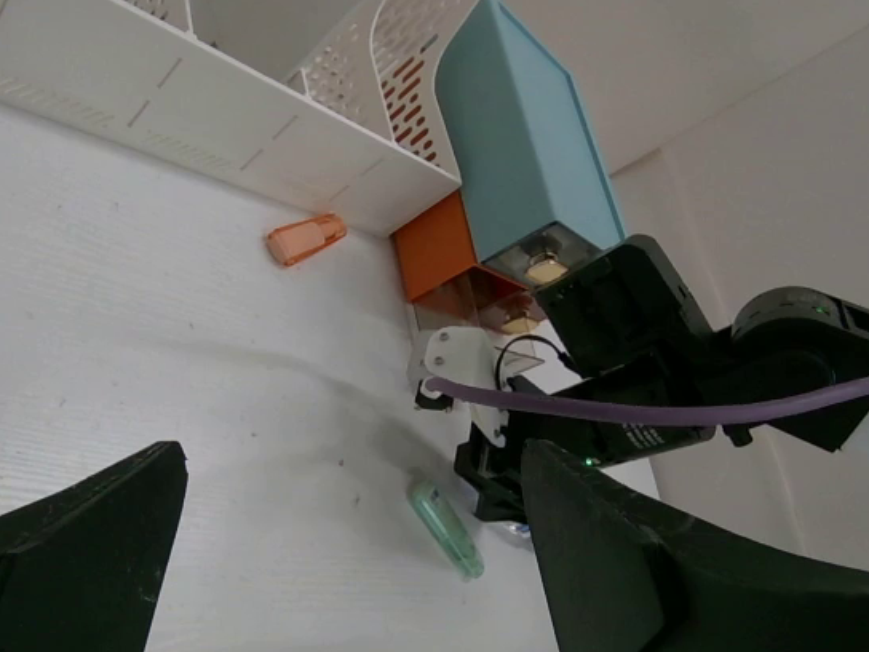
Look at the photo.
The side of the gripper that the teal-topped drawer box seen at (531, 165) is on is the right.
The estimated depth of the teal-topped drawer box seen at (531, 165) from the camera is 464 mm.
